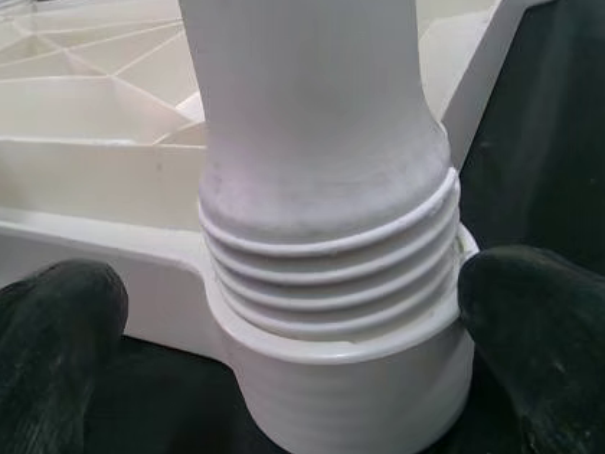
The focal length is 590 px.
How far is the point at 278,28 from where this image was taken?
72 mm

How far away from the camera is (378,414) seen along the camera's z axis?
103mm

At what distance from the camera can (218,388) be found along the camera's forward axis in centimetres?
13.4

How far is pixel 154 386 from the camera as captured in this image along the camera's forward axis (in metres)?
0.137

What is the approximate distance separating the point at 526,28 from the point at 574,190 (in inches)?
7.38

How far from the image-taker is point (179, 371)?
139 mm

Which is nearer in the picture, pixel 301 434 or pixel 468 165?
pixel 301 434

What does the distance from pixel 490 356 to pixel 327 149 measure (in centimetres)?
3.9

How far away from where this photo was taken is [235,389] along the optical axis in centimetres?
13.2

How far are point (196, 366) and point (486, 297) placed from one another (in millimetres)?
77

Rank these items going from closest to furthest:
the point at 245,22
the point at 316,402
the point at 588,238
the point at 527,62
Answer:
the point at 245,22 < the point at 316,402 < the point at 588,238 < the point at 527,62

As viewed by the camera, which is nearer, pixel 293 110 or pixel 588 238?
pixel 293 110

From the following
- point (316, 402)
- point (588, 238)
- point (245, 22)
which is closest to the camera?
point (245, 22)

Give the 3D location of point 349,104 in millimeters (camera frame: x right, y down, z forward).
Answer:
(6, -16, 79)

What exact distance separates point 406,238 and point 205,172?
0.033m

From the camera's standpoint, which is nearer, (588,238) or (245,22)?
(245,22)

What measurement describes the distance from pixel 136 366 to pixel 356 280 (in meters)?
0.077

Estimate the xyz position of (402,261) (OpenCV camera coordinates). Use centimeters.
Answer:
(1.5, 0.5, 9.0)

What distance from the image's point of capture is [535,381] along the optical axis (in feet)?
0.262

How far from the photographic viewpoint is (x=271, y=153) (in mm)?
82

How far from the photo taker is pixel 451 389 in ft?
0.354

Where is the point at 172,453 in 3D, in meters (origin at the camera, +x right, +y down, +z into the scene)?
(-0.027, 0.047, 0.120)
